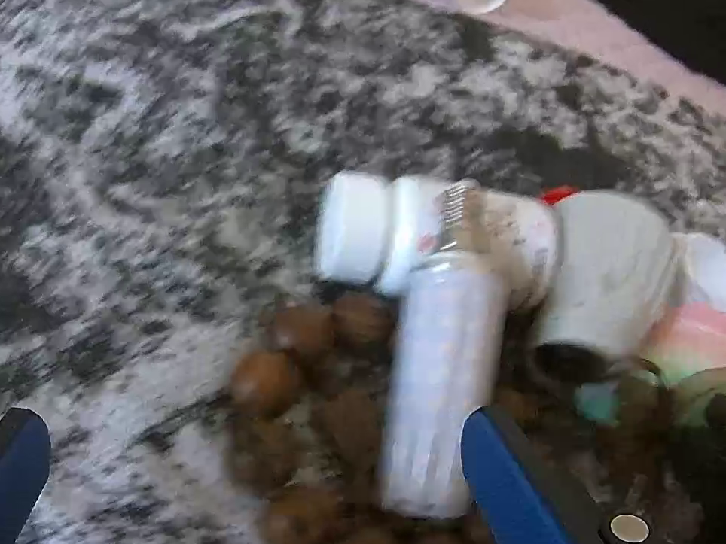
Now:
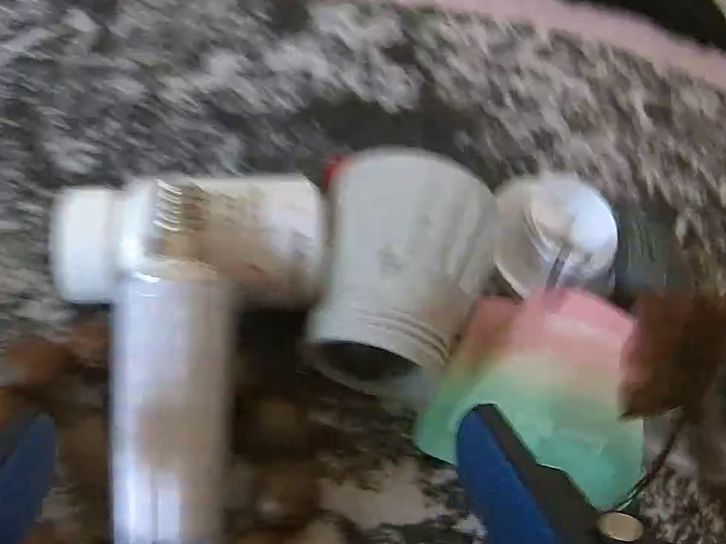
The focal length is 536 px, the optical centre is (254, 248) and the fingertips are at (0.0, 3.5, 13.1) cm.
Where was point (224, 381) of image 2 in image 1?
[493, 368]
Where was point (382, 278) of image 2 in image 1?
[603, 298]
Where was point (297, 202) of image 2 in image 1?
[541, 220]
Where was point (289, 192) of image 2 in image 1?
[534, 211]
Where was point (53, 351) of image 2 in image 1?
[319, 322]
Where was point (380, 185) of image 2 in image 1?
[604, 218]
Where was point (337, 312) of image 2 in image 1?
[563, 322]
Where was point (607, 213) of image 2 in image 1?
out of view
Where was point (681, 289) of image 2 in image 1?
out of view
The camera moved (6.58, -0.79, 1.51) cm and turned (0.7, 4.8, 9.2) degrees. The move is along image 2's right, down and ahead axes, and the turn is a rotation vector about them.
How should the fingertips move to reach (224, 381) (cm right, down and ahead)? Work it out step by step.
Same point in image 1: (493, 368)
Lens distortion: too large to triangulate
Depth ~ 12.4 cm
Right of the camera = (x - centre x) * depth / focal length = (224 - 254) * 12.4 / 536 = -0.7 cm
Down from the camera = (y - centre y) * depth / focal length = (381 - 248) * 12.4 / 536 = 3.1 cm
From the fingertips = (right, down, depth) - fingertips = (-0.7, 3.1, 12.4) - (0.0, 3.5, 13.1) = (-0.7, -0.4, -0.7) cm
Would closing now pinch that exact spot? yes
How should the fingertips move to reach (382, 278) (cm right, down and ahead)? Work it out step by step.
Same point in image 1: (603, 298)
Lens distortion: too large to triangulate
Depth ~ 13.6 cm
Right of the camera = (x - centre x) * depth / focal length = (382 - 254) * 13.6 / 536 = 3.2 cm
Down from the camera = (y - centre y) * depth / focal length = (278 - 248) * 13.6 / 536 = 0.8 cm
From the fingertips = (right, down, depth) - fingertips = (3.2, 0.8, 13.6) - (0.0, 3.5, 13.1) = (3.2, -2.7, 0.5) cm
Would closing now pinch that exact spot? no
